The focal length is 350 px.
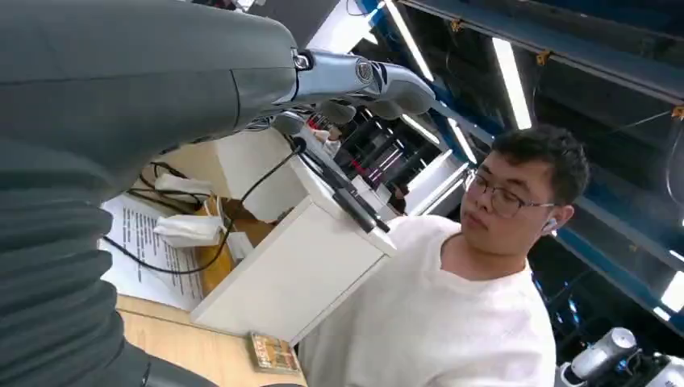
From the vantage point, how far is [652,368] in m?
1.42
